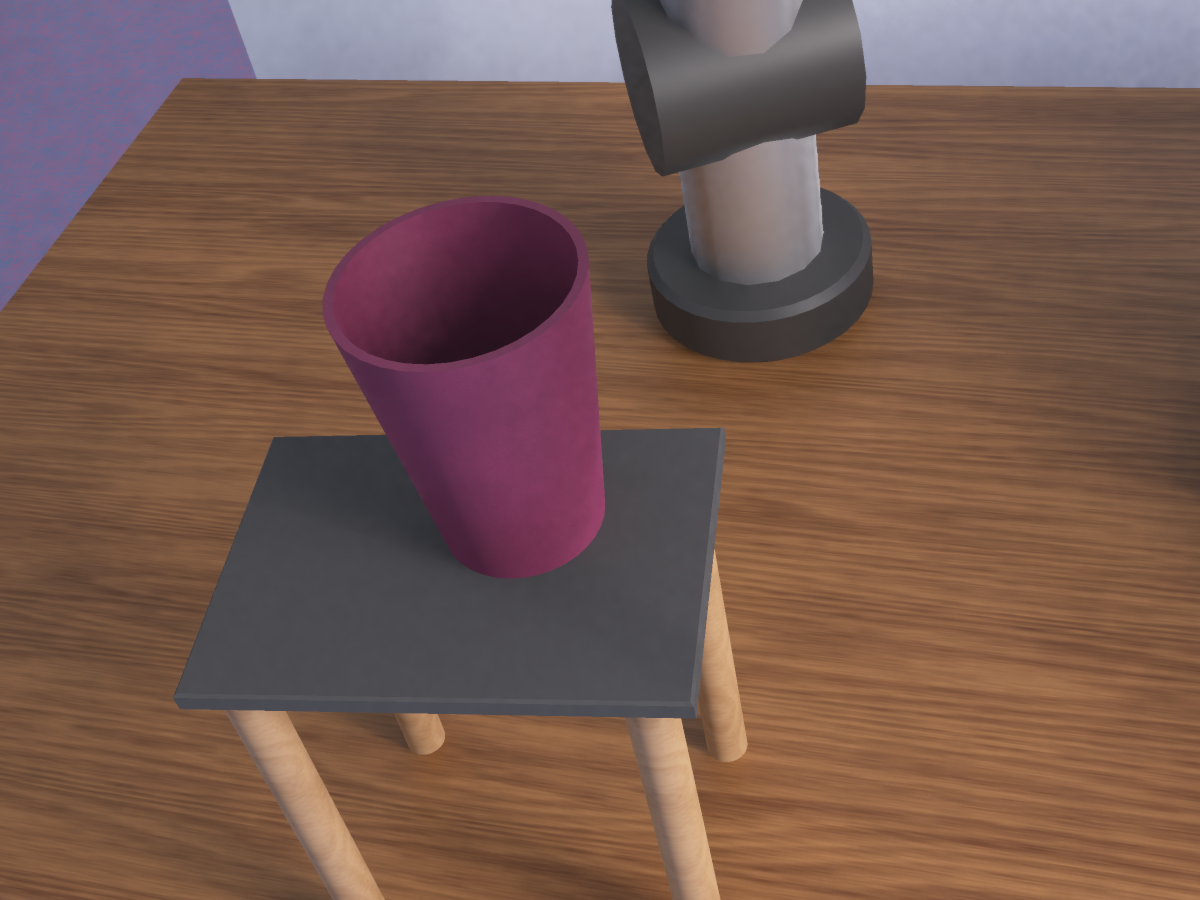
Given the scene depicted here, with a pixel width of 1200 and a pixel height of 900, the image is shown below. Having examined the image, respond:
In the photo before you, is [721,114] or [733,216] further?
[733,216]

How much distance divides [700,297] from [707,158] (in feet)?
0.278

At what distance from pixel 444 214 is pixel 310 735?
0.987ft

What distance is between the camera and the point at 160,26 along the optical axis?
2.706m

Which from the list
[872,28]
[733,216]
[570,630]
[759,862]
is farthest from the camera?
[872,28]

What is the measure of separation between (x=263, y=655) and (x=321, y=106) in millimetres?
639

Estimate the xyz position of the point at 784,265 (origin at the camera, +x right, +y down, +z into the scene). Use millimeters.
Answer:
(93, -93, 785)

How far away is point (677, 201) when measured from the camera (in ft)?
2.982

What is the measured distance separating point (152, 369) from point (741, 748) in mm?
429

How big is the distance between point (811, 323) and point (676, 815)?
0.346 m

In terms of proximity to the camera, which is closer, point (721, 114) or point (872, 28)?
point (721, 114)

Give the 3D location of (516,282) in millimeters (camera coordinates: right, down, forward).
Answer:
(-26, -52, 480)

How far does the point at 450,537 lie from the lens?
1.597 feet

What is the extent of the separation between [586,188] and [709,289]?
0.558 feet

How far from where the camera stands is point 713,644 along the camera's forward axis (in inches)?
22.92

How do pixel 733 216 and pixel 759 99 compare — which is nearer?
pixel 759 99

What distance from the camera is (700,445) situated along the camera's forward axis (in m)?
0.520

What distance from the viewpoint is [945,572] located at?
2.254 ft

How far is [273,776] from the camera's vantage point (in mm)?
514

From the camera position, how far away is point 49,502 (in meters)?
0.815

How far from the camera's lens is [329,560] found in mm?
510

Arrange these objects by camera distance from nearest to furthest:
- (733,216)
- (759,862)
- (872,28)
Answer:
1. (759,862)
2. (733,216)
3. (872,28)

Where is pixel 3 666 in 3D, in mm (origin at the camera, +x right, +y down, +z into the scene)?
(-283, 103, 739)
